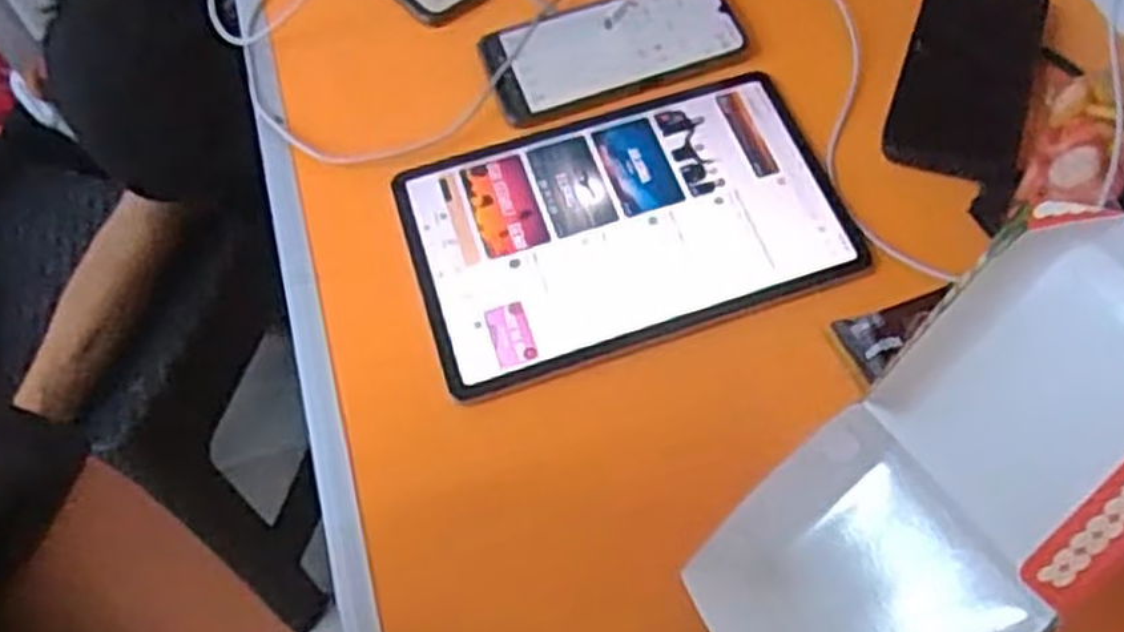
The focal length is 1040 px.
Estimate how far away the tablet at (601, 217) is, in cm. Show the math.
Endpoints: (419, 292), (817, 162)
Actual span ≈ 25.2 cm
Span in pixels = √((817 − 419)² + (292 − 162)²) = 419 px
Distance = focal length × actual span / span in pixels = 1040 × 25.2 / 419 = 62.5 cm
